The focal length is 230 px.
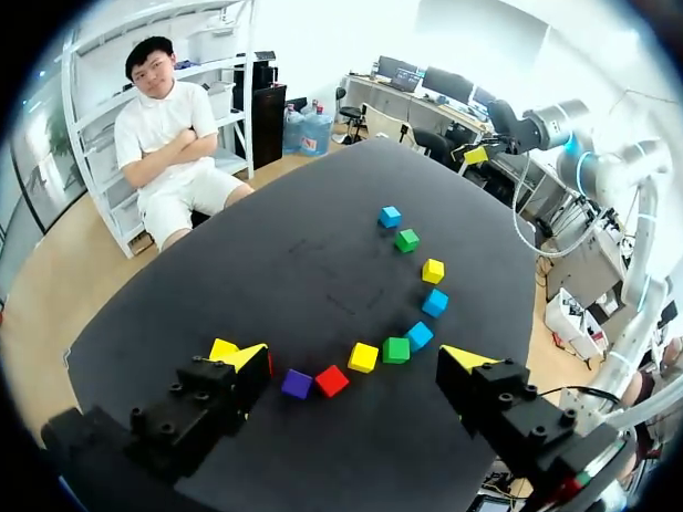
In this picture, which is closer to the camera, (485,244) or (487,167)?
(485,244)

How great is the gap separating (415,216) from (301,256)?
28.6 cm

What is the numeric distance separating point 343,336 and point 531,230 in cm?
75.9

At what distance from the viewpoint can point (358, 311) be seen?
13.75 inches

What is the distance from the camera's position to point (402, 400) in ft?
0.88

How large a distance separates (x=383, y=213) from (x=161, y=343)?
470 millimetres

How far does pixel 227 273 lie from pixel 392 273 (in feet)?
0.93

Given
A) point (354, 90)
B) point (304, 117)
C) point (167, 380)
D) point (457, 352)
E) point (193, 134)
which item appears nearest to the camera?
point (457, 352)

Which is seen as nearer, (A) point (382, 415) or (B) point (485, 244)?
(A) point (382, 415)

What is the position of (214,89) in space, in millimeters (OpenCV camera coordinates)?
(-760, -985, 953)

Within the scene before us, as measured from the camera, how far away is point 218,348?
0.818ft

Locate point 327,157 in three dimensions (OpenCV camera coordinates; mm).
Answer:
(-43, -284, 629)

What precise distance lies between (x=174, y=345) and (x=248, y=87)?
156.5 cm

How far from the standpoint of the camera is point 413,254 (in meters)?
0.44

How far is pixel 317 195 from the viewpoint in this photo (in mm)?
509

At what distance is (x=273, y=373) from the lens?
270 mm

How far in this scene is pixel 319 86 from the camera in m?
2.11

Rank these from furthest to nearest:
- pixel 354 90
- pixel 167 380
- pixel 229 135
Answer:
pixel 354 90
pixel 229 135
pixel 167 380

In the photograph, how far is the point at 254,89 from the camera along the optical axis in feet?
4.49

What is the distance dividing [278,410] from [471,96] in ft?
10.35

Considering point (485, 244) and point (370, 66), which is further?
point (370, 66)

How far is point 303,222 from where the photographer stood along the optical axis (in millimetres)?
449

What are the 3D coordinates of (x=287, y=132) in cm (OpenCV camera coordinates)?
(-49.9, -112.1, 185.8)
